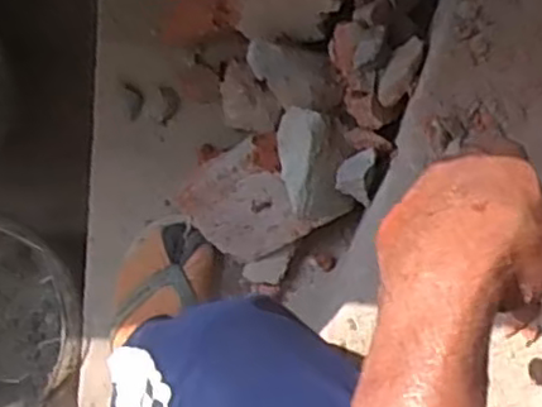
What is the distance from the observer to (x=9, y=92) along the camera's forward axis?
2.971 ft

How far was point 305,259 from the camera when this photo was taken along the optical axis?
862 millimetres

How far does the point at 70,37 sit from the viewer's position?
1.03 metres

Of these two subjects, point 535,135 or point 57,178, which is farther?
point 57,178

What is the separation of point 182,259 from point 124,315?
0.09 meters

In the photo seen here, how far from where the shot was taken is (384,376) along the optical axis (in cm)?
31.5

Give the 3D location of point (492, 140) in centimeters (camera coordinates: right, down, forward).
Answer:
(18.2, -5.1, 65.8)

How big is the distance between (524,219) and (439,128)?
0.33 metres

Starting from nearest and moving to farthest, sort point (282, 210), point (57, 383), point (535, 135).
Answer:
point (535, 135)
point (282, 210)
point (57, 383)

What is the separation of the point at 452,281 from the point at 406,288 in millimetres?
20

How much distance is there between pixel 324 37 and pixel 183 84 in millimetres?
165

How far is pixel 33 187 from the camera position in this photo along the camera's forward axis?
92.7 cm

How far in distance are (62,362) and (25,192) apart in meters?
0.20

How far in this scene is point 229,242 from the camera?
32.52 inches

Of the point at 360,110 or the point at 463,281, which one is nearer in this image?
the point at 463,281

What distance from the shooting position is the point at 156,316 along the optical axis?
82.9 centimetres

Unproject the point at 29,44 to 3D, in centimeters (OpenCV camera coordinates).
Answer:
(-29.2, -19.2, 97.9)

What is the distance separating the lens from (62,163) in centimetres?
96.2

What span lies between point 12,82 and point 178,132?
0.20m

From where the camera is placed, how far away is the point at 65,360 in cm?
88.9

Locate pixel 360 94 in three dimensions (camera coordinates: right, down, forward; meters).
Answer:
(0.082, -0.099, 0.730)

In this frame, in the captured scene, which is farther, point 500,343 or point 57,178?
point 57,178

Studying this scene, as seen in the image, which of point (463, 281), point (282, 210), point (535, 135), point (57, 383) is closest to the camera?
point (463, 281)
